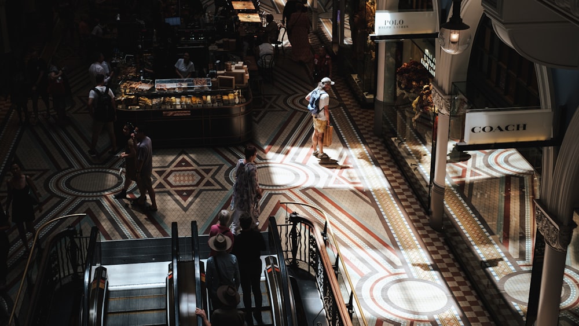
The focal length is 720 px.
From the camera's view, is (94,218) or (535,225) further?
(94,218)

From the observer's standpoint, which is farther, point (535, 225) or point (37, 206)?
point (37, 206)

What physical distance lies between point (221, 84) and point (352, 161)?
2.76m

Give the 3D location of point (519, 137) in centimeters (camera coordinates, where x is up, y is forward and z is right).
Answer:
(24, 677, 215)

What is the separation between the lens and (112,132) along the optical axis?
1267 cm

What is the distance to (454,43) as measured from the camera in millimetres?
6945

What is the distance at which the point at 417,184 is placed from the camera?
11.5 meters

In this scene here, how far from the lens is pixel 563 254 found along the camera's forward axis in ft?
21.9

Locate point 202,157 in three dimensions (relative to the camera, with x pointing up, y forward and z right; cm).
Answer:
(9, 1286, -155)

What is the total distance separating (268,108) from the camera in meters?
15.3

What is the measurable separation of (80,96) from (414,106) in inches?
313

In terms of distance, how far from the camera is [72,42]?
19750mm

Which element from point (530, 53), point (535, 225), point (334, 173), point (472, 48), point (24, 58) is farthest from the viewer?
point (24, 58)

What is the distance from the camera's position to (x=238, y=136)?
13352 millimetres

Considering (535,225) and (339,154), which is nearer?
(535,225)

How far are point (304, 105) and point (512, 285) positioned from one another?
26.6ft

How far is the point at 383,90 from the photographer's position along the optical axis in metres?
13.2

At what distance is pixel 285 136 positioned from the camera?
13820 millimetres

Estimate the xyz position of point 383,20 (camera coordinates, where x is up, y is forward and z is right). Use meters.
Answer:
(2.06, 10.49, 1.36)

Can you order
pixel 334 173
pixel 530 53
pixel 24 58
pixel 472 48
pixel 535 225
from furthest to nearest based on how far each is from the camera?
1. pixel 24 58
2. pixel 334 173
3. pixel 472 48
4. pixel 535 225
5. pixel 530 53

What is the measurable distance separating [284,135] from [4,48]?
7.73 m

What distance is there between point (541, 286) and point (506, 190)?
1.48m

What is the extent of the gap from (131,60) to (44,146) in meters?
3.06
